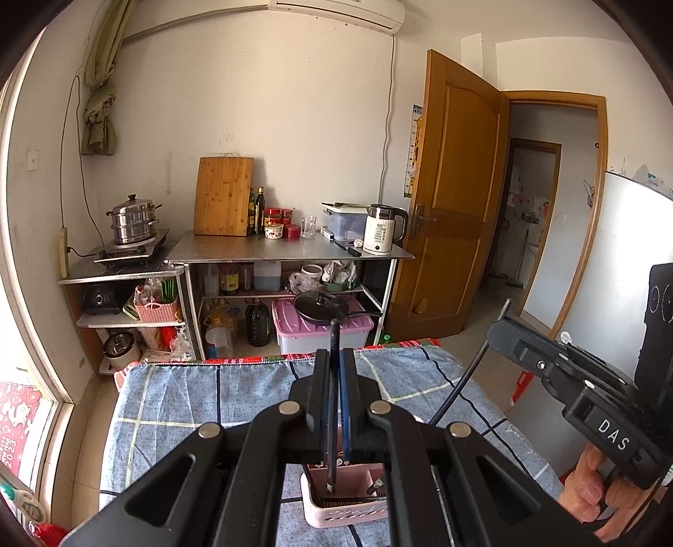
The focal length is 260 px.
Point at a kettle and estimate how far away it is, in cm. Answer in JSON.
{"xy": [379, 228], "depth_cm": 118.5}
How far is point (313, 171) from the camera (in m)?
1.38
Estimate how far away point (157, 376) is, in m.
0.42
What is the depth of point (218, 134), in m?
1.12
